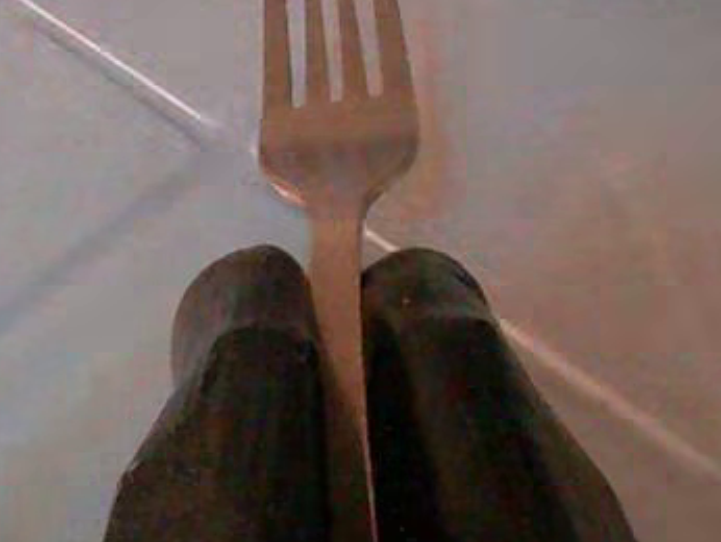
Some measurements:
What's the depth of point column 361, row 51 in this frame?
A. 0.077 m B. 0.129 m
B.
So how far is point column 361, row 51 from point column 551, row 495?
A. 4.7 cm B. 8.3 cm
B.
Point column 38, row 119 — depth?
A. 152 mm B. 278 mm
A.
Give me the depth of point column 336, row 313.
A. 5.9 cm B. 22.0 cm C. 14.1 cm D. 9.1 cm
D.
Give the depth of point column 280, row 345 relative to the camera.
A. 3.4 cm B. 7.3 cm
B.
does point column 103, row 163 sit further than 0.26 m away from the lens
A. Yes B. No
B.
